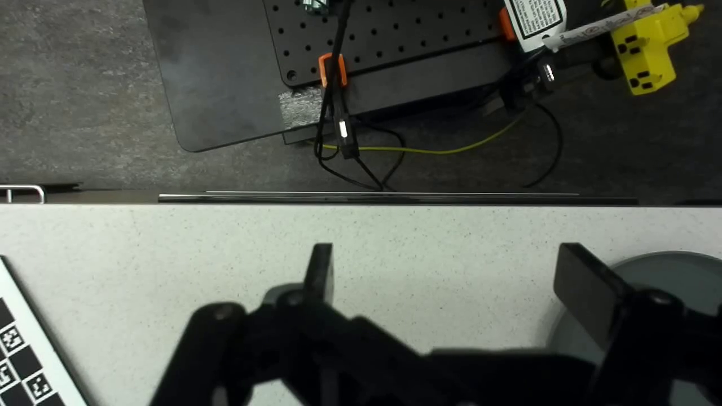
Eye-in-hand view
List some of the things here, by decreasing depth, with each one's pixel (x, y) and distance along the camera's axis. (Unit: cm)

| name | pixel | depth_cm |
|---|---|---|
| black perforated metal plate | [379, 33] | 46.4 |
| checkerboard calibration board | [32, 373] | 46.1 |
| gray round plate | [695, 278] | 44.0 |

